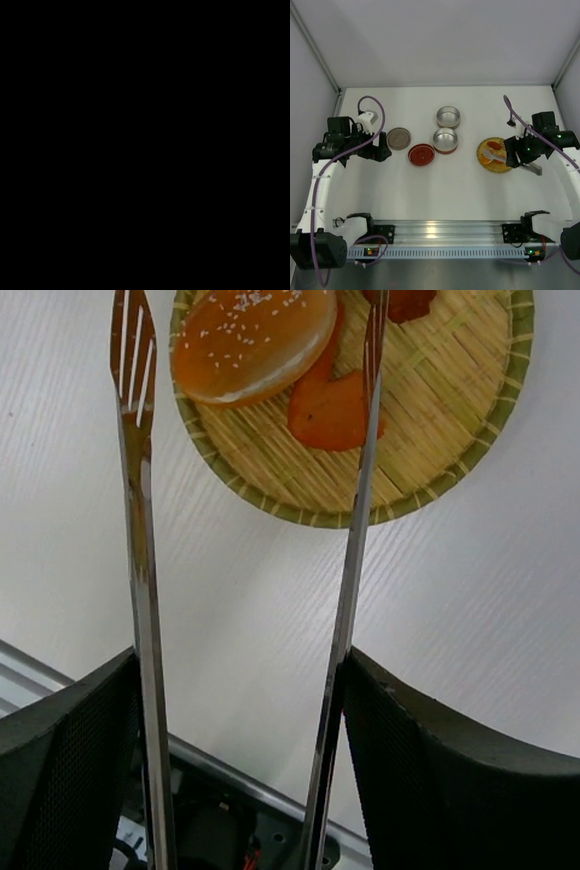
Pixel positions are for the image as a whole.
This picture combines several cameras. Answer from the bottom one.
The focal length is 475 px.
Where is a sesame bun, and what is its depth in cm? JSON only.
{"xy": [250, 340], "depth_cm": 20.5}
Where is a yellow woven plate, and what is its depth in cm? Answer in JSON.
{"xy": [440, 424], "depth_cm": 24.7}
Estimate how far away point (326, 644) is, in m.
0.31
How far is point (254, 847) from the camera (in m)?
0.38
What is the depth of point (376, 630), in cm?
30.3
